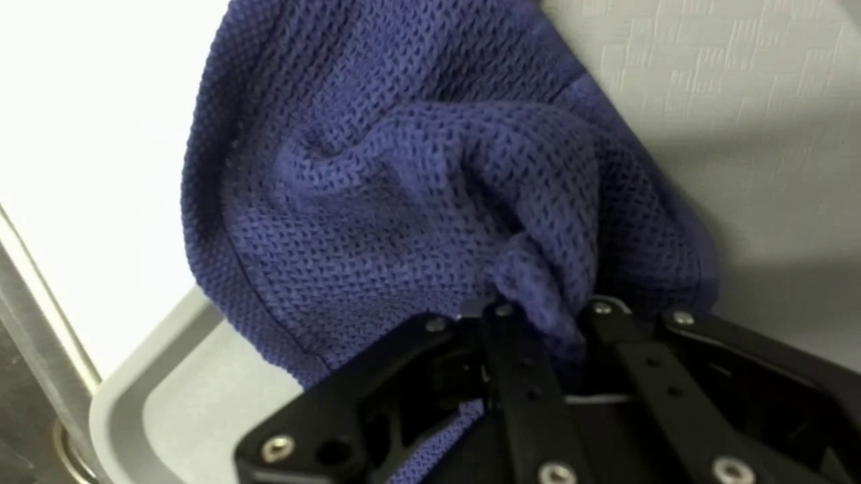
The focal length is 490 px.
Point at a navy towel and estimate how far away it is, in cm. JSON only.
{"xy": [420, 173], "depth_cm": 14.5}
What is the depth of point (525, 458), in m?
0.07
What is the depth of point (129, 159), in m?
0.23
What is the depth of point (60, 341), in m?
0.27
